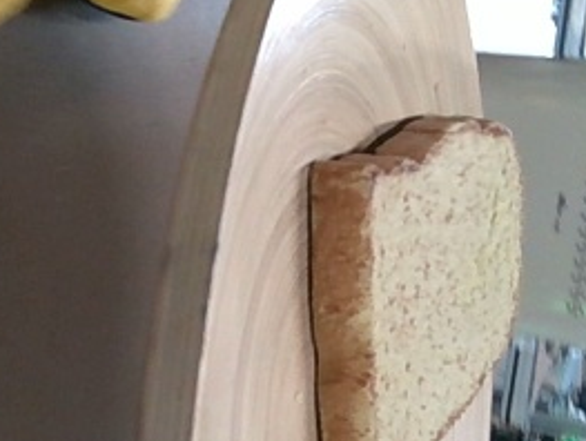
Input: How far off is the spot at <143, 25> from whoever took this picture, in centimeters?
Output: 32.8 centimetres
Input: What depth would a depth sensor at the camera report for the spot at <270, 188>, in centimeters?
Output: 20.1 centimetres
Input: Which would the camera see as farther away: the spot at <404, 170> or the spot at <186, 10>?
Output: the spot at <186, 10>
